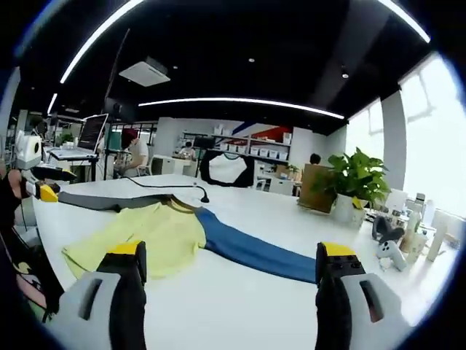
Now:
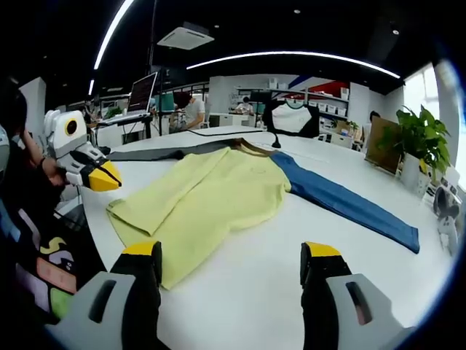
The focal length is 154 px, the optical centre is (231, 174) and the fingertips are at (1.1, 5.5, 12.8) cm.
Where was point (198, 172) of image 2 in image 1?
[131, 226]
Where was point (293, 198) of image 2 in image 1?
[205, 254]
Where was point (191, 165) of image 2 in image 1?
[125, 218]
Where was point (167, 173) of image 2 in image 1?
[106, 225]
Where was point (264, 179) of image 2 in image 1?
[184, 235]
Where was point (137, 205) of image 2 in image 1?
[84, 251]
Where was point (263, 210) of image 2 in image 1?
[176, 264]
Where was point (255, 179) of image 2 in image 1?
[176, 235]
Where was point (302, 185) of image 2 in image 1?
[215, 242]
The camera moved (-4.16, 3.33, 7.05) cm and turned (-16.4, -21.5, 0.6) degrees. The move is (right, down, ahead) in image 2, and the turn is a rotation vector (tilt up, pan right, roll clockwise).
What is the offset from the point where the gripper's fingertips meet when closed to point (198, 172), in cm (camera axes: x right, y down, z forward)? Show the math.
In image 1: (131, 226)
Lens distortion: too large to triangulate
Estimated depth ~ 30.1 cm
Right of the camera ~ -6.6 cm
Down from the camera ~ -0.4 cm
Offset = (right, down, depth) - fingertips = (-6.6, -0.4, 30.1) - (1.1, 5.5, 12.8) = (-7.7, -5.9, 17.3) cm
Between the fingers? no
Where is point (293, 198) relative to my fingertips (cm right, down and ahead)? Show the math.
In image 1: (205, 254)
Lens distortion: too large to triangulate
Estimated depth ~ 24.3 cm
Right of the camera ~ 10.5 cm
Down from the camera ~ 4.1 cm
Offset = (right, down, depth) - fingertips = (10.5, 4.1, 24.3) - (1.1, 5.5, 12.8) = (9.4, -1.4, 11.5) cm
Between the fingers? no
